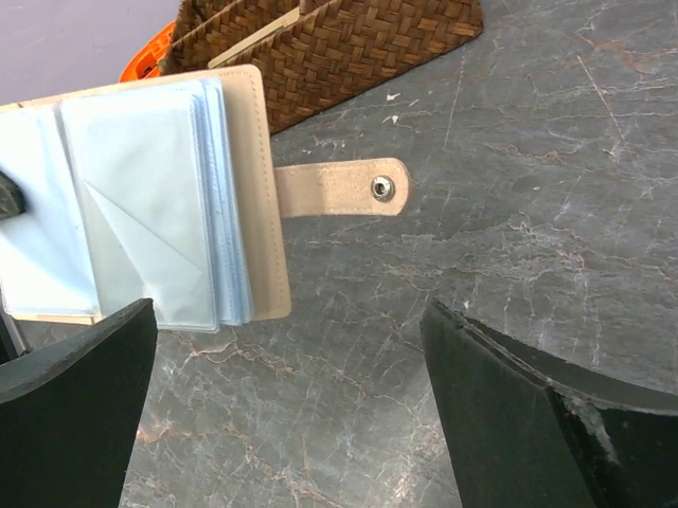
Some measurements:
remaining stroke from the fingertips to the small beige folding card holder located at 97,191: 2.3 inches
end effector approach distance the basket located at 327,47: 9.7 inches
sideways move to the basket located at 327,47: 1.1 inches right
